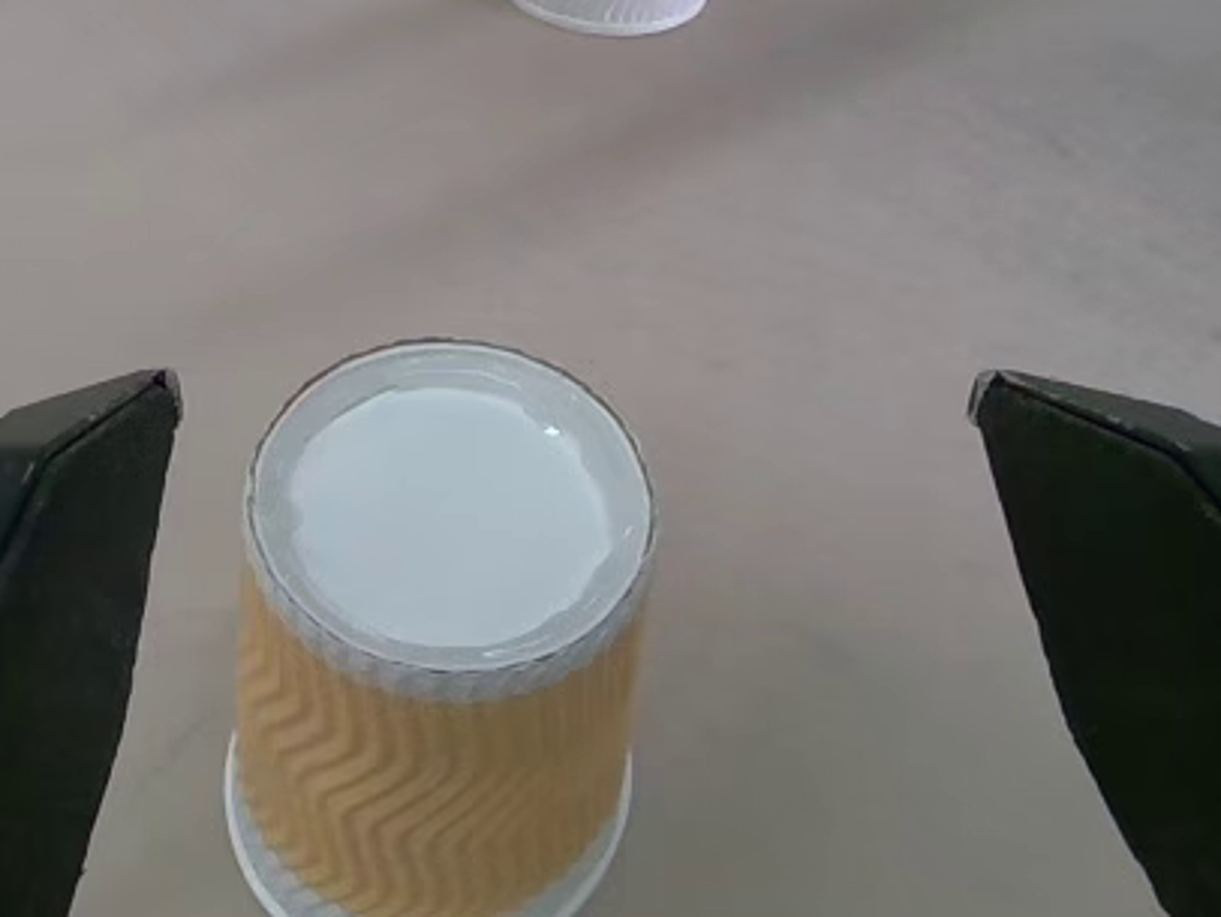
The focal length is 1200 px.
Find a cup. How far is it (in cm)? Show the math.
Position in the image: (449, 500)
Edges: (238, 647), (631, 676)
Size in pixels = sqrt((631 - 238)^2 + (676 - 647)^2) = 394 px
True size: about 5.2 cm
Distance = focal length * true size / size in pixels = 1200 * 5.2 / 394 = 15.8 cm
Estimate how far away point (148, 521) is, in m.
0.10
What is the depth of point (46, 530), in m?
0.07
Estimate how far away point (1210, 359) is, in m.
0.29
